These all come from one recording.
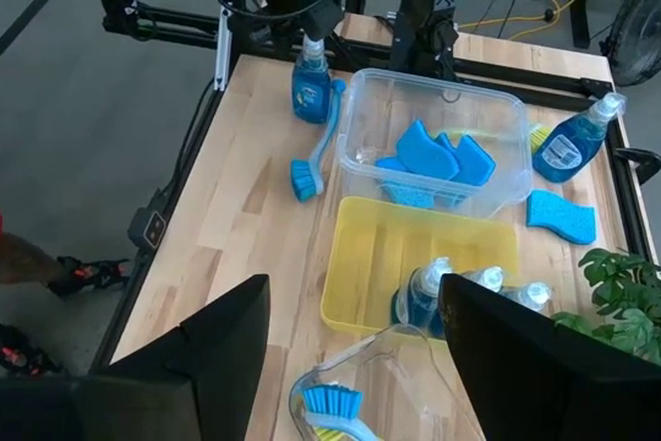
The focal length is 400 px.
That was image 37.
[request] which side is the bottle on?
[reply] right
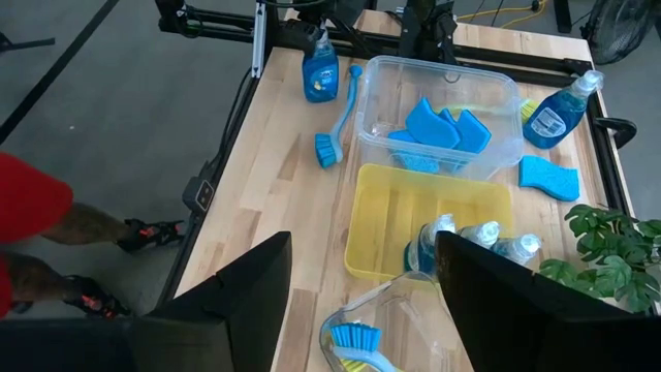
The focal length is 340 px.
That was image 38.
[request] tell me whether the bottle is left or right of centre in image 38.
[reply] right
